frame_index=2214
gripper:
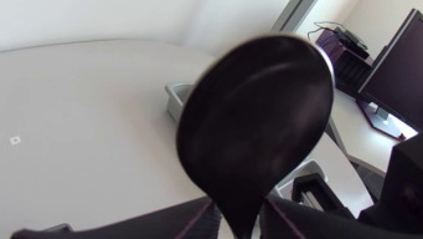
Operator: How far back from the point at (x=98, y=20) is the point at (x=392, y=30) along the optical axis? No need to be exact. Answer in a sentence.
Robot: In this image, the point at (x=392, y=30) is behind the point at (x=98, y=20) by roughly 984 mm.
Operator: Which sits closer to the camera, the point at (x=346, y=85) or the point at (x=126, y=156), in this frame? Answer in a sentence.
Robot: Checking the point at (x=346, y=85) against the point at (x=126, y=156), the one with less depth is the point at (x=126, y=156).
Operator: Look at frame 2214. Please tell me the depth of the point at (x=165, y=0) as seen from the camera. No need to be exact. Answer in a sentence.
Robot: Looking through the camera, the point at (x=165, y=0) is about 777 mm away.
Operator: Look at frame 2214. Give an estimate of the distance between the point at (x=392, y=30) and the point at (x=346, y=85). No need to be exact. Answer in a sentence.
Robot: Measured point to point, the point at (x=392, y=30) and the point at (x=346, y=85) are 883 mm apart.
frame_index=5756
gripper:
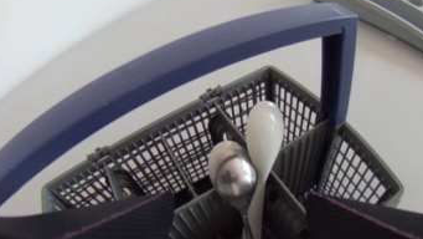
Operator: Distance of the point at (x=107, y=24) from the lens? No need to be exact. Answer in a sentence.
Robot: Along the camera's viewing axis, the point at (x=107, y=24) is 613 mm out.
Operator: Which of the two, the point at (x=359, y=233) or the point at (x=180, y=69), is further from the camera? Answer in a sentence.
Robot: Between the point at (x=359, y=233) and the point at (x=180, y=69), the one lying at greater depth is the point at (x=180, y=69).
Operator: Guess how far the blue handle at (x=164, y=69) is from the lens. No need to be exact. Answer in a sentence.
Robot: Seen from the camera, the blue handle at (x=164, y=69) lies at a depth of 89 mm.
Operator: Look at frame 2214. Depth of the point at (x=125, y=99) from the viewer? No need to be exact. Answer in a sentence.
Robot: The picture puts the point at (x=125, y=99) at a depth of 588 mm.
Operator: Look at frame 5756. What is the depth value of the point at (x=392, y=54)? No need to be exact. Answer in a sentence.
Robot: Looking through the camera, the point at (x=392, y=54) is about 391 mm away.
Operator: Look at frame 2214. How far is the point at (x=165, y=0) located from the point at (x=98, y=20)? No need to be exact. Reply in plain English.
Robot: Straight-line distance, the point at (x=165, y=0) to the point at (x=98, y=20): 213 mm.
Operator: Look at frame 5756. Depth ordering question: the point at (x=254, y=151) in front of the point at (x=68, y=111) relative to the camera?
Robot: No.
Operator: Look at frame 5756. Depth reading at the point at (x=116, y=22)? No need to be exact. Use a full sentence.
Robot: The camera's distance to the point at (x=116, y=22) comes out to 608 mm.
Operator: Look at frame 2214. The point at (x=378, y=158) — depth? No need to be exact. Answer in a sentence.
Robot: The point at (x=378, y=158) appears at a camera distance of 956 mm.
